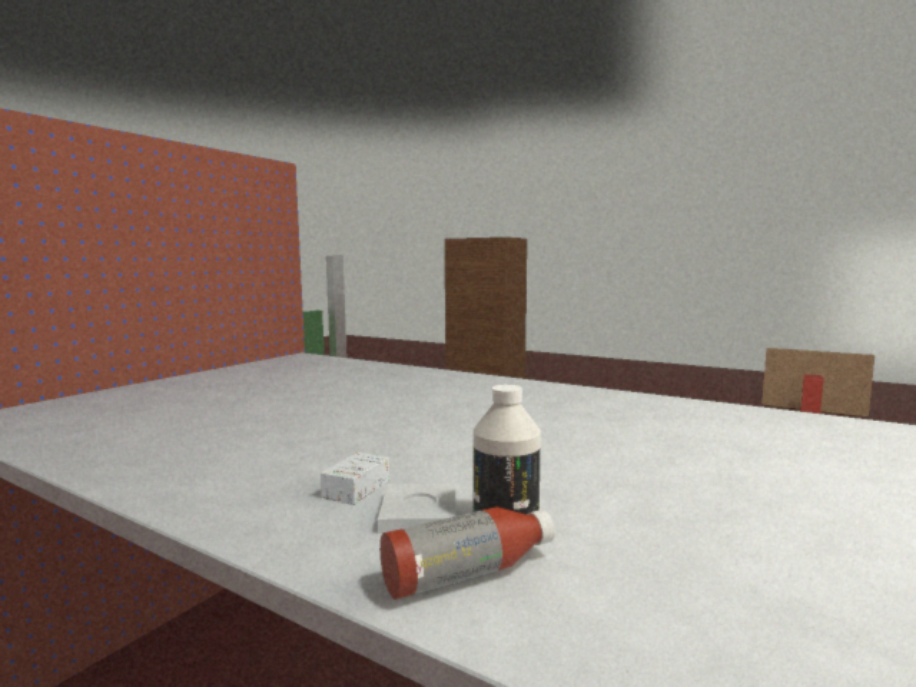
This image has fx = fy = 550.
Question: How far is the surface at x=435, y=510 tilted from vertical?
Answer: 85°

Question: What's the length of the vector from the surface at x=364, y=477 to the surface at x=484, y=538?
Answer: 21.9cm

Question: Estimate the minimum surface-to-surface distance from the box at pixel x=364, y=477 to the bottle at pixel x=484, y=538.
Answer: 15.3cm

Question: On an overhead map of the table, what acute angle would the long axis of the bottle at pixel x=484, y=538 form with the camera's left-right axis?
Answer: 25°

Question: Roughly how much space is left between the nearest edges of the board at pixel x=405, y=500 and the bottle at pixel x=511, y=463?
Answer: 1.8cm

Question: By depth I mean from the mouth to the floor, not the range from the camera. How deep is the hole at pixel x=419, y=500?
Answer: 0.4cm

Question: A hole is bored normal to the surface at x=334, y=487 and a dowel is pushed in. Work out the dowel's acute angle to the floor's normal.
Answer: 90°

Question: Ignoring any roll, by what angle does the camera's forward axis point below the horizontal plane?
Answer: 9°

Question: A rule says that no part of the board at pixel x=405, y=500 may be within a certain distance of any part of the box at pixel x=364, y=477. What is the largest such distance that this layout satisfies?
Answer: 2.2cm

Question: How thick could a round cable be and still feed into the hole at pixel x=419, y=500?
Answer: 3.8cm

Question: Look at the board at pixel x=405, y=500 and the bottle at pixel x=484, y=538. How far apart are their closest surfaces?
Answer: 4.5cm

